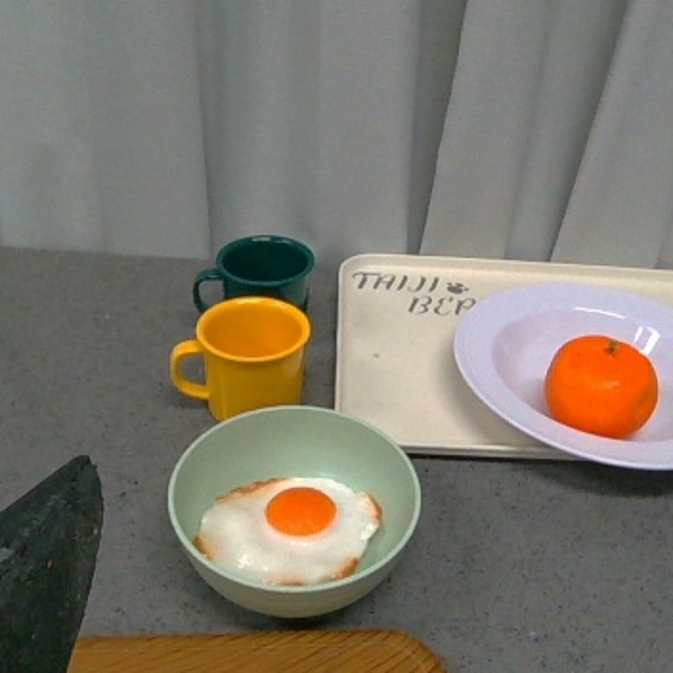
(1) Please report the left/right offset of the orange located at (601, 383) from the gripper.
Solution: 16.3 cm to the right, approximately.
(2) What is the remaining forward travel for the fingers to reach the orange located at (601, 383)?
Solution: The orange located at (601, 383) is 35.0 cm ahead.
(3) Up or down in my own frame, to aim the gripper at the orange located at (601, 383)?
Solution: It's down in the gripper's frame.
